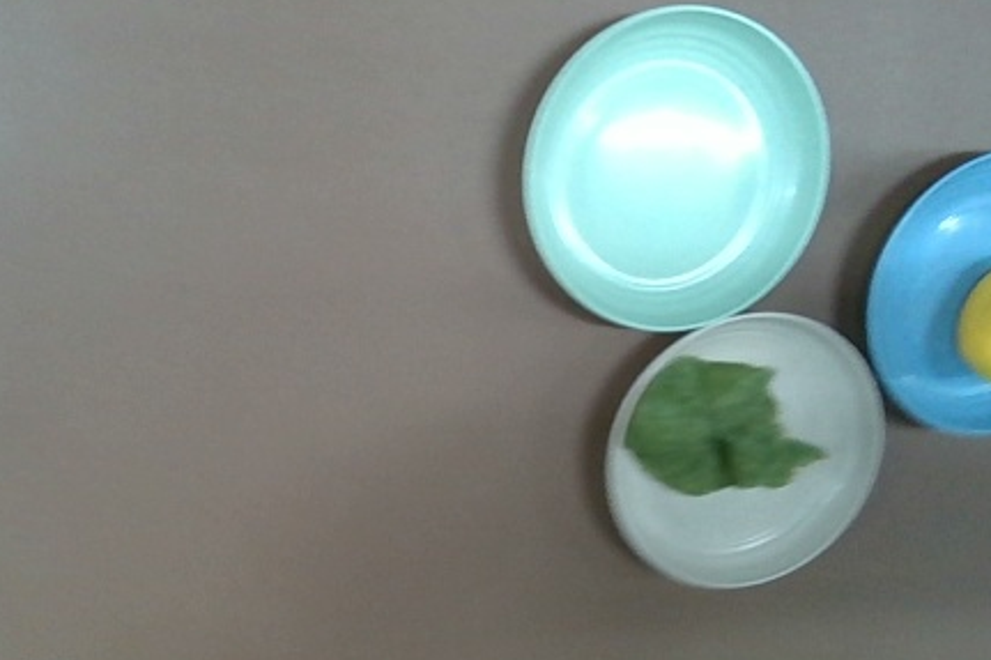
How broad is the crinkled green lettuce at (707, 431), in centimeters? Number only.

9.5

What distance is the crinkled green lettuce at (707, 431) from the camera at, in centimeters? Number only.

59.7

